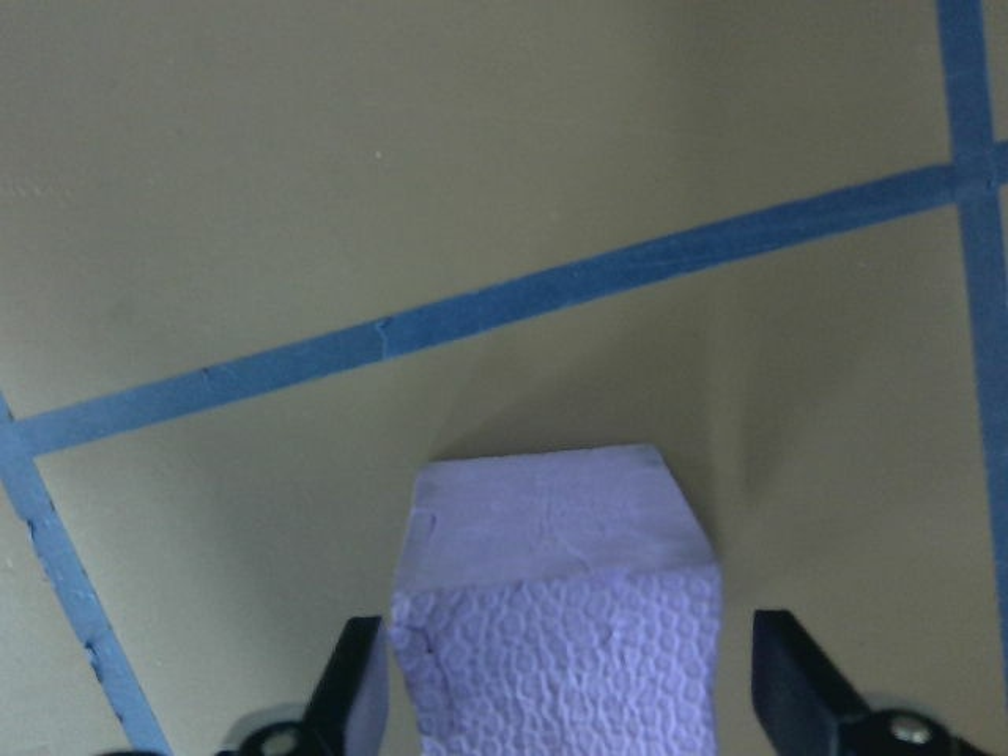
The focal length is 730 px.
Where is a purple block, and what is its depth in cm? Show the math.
Position in the image: (559, 663)
Opposite edges: (392, 600), (720, 600)
Apparent span = 720 - 392 = 328 px
True span ≈ 5.5 cm
Depth = focal length · true span / apparent span = 730 · 5.5 / 328 = 12.2 cm
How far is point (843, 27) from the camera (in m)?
0.158
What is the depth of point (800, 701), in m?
0.124
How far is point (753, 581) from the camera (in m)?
0.194
